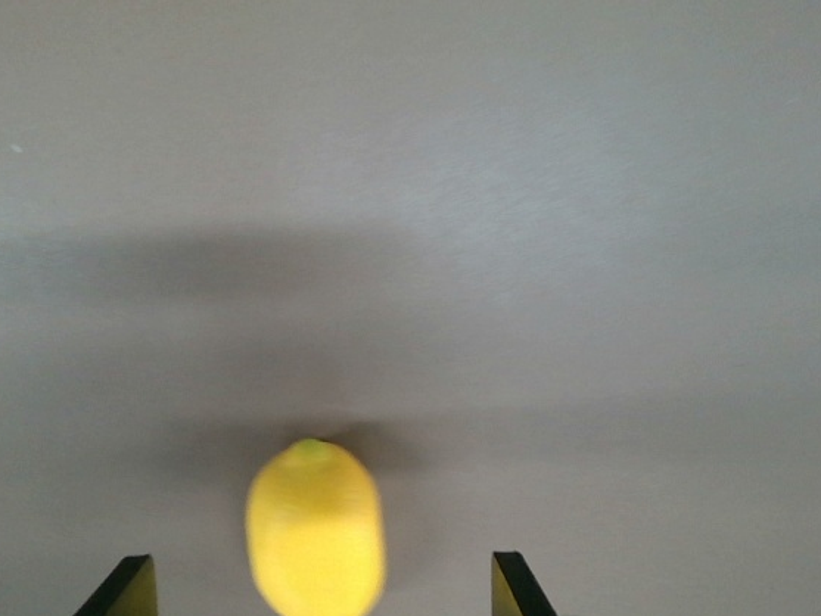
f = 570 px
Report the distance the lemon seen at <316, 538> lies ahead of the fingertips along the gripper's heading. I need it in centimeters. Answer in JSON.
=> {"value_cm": 6.7}
